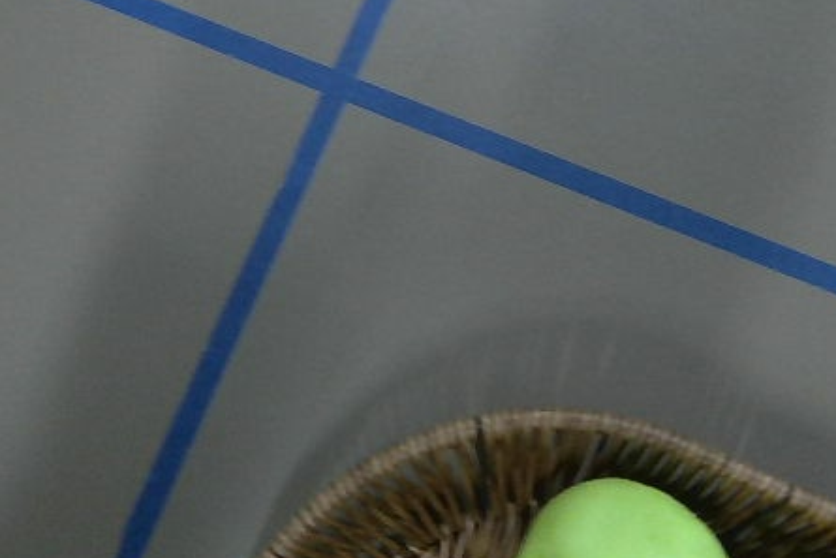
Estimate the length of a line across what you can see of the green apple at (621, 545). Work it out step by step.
Real size ≈ 5.9 cm
Endpoints: (523, 545), (720, 545)
Apparent size = 720 − 523 = 197 px
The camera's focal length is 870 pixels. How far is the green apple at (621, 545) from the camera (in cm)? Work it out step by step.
Depth = focal length × real size / apparent size = 870 × 5.9 / 197 = 26.1 cm
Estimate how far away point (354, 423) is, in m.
0.313
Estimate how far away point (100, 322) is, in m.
0.314
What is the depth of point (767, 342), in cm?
32.1
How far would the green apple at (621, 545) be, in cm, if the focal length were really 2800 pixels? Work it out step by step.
Depth = focal length × real size / apparent size = 2800 × 5.9 / 197 = 83.9 cm
